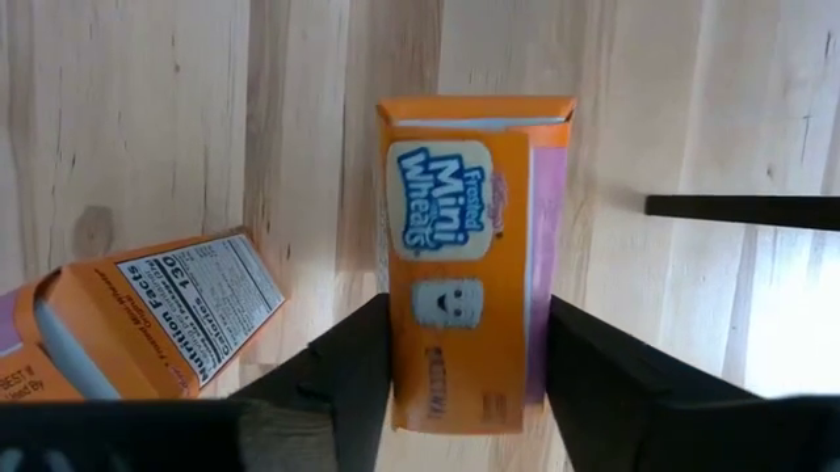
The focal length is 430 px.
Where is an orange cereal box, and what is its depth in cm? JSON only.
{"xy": [474, 148], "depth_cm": 8.3}
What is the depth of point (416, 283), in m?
0.088
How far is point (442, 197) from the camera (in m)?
0.084
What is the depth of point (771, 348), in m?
0.248
